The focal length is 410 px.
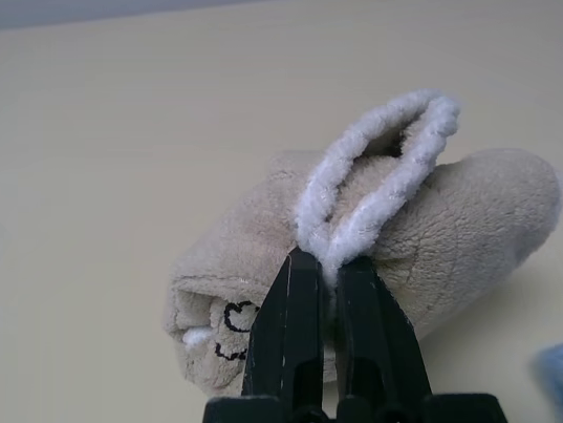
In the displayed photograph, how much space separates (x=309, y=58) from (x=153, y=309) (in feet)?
1.400

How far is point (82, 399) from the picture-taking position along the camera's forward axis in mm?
230

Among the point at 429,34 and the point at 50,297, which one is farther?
the point at 429,34

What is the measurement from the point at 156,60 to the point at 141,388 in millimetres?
541

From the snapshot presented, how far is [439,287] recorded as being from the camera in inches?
5.28

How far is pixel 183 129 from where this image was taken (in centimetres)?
45.9

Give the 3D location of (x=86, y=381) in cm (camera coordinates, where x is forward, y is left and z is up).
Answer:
(23.8, 11.4, -9.9)

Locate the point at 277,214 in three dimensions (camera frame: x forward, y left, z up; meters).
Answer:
(0.127, 0.001, -0.001)

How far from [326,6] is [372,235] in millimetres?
742

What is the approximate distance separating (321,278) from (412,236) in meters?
0.038

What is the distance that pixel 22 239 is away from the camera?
345 mm

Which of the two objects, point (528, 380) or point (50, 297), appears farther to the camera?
point (50, 297)

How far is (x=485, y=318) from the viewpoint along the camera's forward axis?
9.52 inches

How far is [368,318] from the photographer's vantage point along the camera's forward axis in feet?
0.290

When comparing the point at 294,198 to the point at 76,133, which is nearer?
the point at 294,198

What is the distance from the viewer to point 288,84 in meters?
0.516

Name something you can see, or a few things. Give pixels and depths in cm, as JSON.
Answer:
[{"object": "towel", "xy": [391, 237], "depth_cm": 12.7}]

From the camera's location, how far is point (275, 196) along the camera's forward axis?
0.129 m
